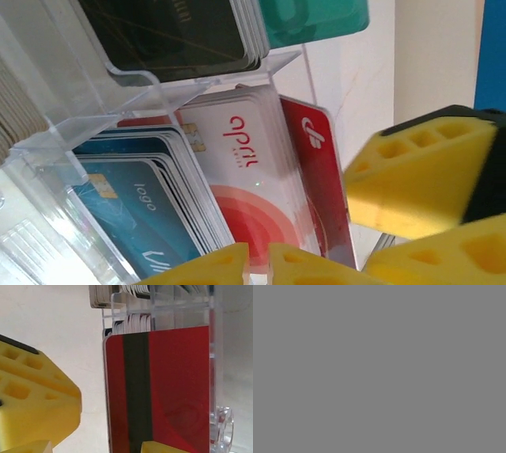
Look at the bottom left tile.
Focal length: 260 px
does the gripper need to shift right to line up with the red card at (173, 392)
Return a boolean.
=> true
